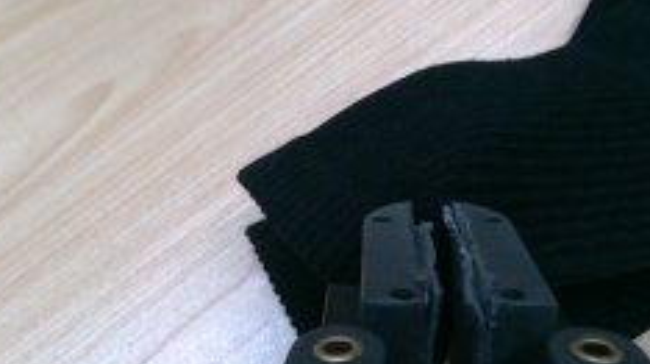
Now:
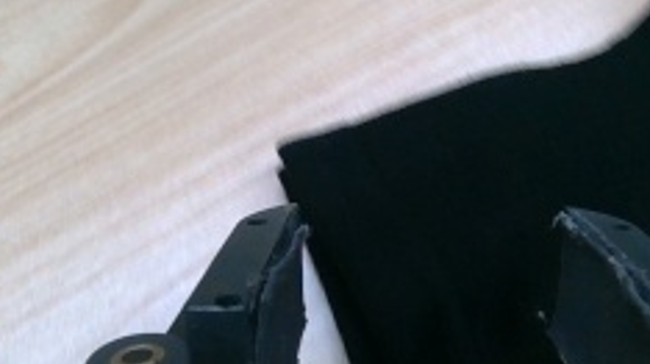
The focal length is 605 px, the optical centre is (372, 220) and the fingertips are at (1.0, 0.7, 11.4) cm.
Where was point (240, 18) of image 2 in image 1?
[201, 94]
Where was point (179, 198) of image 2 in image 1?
[160, 265]
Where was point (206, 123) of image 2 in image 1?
[179, 194]
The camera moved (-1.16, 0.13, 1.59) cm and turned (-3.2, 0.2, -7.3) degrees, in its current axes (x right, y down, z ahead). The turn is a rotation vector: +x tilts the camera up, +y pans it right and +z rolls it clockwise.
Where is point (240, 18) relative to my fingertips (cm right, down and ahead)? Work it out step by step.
Match in image 1: (201, 94)
Lens distortion: small
Without the rotation = (201, 94) rotated by (3.2, -0.2, 7.3) degrees = (216, 37)
Shift in x = 216 - 240 = -24 px
Pixels from centre = 216 - 372 = -156 px
Depth = (focal length * move right - pixels from centre * move ahead) / shift = (605 * (-1.16) - (-156) * 1.59) / (-24) = (-701.8 - (-248.04)) / (-24) = -453.76 / (-24) = 18.9 cm
Right of the camera = (x - centre x) * depth / focal length = (240 - 372) * 18.9 / 605 = -4.1 cm
Down from the camera = (y - centre y) * depth / focal length = (18 - 220) * 18.9 / 605 = -6.3 cm
From the fingertips = (right, down, depth) - fingertips = (-4.1, -6.3, 18.9) - (1.0, 0.7, 11.4) = (-5.1, -7.0, 7.5) cm
Would closing now pinch that exact spot? no
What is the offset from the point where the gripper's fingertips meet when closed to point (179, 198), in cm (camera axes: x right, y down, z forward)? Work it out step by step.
Match in image 1: (160, 265)
Lens distortion: small
Without the rotation = (160, 265) rotated by (3.2, -0.2, 7.3) degrees = (156, 204)
Shift in x = 156 - 179 = -23 px
Pixels from centre = 156 - 372 = -216 px
Depth = (focal length * move right - pixels from centre * move ahead) / shift = (605 * (-1.16) - (-216) * 1.59) / (-23) = (-701.8 - (-343.44)) / (-23) = -358.36 / (-23) = 15.6 cm
Right of the camera = (x - centre x) * depth / focal length = (179 - 372) * 15.6 / 605 = -5.0 cm
Down from the camera = (y - centre y) * depth / focal length = (198 - 220) * 15.6 / 605 = -0.6 cm
From the fingertips = (right, down, depth) - fingertips = (-5.0, -0.6, 15.6) - (1.0, 0.7, 11.4) = (-6.0, -1.3, 4.2) cm
Would closing now pinch that exact spot? no
